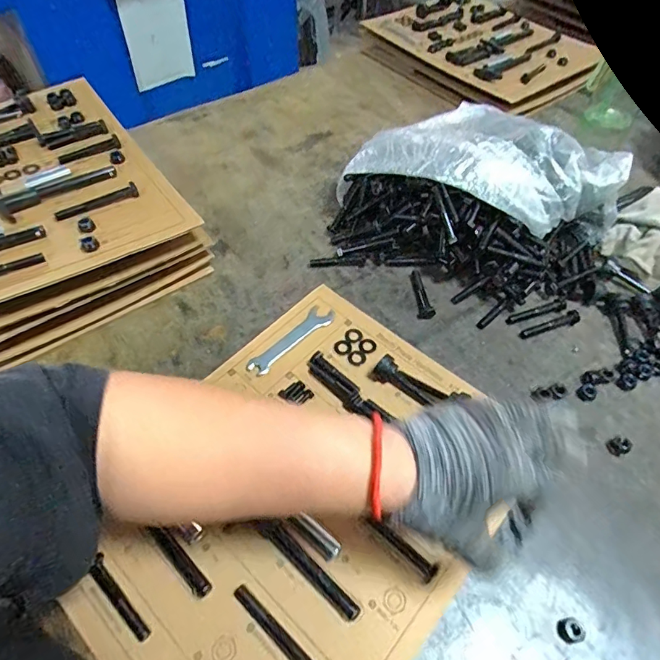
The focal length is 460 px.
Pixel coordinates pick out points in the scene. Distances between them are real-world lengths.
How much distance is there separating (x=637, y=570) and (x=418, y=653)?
0.20 meters

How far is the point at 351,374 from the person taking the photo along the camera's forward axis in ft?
1.58

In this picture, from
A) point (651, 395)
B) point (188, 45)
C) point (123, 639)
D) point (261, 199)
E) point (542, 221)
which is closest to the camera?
point (123, 639)

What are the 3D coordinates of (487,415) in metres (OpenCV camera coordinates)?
(0.106, 0.058, 0.309)

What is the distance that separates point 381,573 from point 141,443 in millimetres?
224

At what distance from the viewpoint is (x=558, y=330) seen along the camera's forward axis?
529 millimetres

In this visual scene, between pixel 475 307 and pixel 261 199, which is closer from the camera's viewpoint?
pixel 475 307

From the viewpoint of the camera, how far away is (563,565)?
0.38m

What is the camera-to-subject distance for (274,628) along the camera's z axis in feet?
1.14

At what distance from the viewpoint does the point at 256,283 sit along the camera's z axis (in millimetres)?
565

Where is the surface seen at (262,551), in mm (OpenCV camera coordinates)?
(-56, 183, 378)

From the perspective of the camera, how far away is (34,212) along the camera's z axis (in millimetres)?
509

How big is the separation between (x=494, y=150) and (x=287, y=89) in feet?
1.65

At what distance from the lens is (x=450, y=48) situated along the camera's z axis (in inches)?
34.13

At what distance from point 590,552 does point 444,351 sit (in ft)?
0.74

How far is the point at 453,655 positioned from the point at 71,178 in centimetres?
61.4

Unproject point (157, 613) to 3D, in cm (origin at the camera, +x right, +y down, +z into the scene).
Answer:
(-13.1, 21.6, 34.9)

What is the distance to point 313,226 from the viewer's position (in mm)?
630

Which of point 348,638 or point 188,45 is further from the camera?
point 188,45

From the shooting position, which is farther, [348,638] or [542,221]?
[542,221]

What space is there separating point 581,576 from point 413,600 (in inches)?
5.49

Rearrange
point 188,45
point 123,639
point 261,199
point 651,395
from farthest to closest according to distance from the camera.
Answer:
point 188,45 → point 261,199 → point 651,395 → point 123,639

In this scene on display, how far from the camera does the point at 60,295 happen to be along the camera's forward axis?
46.0 cm
